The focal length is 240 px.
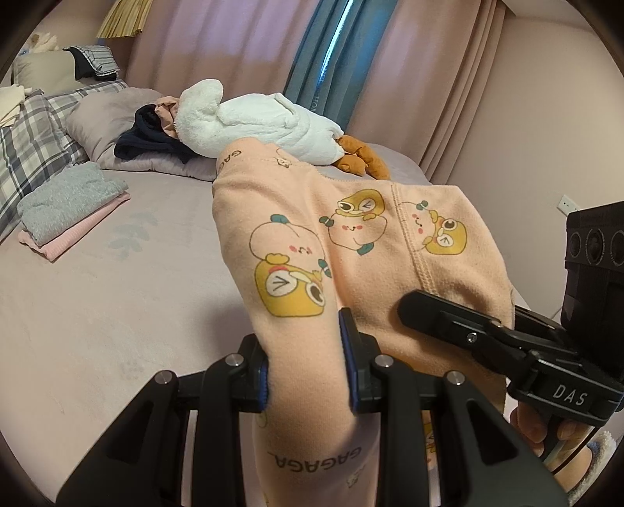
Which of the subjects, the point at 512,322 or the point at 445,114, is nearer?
the point at 512,322

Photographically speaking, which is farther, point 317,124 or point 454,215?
point 317,124

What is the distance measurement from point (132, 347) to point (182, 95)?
0.613 meters

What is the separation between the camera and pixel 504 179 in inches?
42.59

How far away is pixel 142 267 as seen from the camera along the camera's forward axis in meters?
0.314

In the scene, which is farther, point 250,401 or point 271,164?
point 271,164

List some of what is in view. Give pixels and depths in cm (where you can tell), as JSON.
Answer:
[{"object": "small peach garment", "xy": [350, 250], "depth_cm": 12.9}, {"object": "mauve bed sheet", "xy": [98, 312]}, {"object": "white plush goose", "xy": [253, 120], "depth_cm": 51.4}]

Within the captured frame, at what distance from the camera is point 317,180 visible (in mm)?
152

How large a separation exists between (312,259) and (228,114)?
0.556m

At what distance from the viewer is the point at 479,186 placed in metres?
1.286

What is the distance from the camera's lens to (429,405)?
0.065 m

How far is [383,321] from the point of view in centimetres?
11.2

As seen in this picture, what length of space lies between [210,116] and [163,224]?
0.294m

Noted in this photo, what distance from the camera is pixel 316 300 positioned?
89 millimetres

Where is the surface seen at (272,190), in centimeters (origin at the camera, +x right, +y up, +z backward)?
(-1.9, 3.1, -11.3)

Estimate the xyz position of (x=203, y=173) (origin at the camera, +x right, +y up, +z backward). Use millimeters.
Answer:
(-300, 224, -587)

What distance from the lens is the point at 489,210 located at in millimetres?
1208

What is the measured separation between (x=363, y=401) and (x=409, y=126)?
5.405 ft
